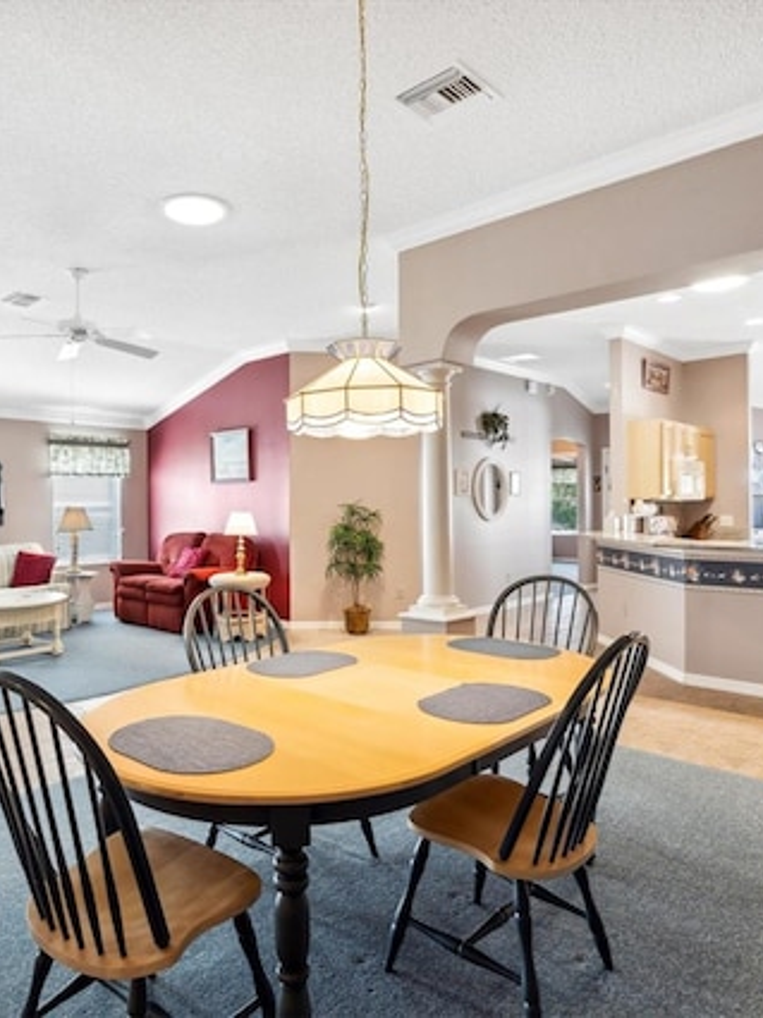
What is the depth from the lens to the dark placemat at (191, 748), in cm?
168.7
